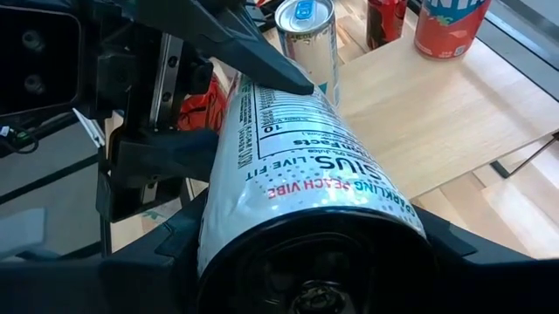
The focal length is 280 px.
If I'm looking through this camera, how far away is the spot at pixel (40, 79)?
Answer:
About 12.3 cm.
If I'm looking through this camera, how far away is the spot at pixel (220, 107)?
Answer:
About 27.3 cm.
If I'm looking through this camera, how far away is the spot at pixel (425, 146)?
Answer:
About 29.6 cm.
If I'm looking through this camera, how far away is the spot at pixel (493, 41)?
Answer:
About 33.2 cm.
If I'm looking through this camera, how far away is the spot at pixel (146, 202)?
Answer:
About 17.0 cm.
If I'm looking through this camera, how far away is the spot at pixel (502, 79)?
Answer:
About 30.8 cm.
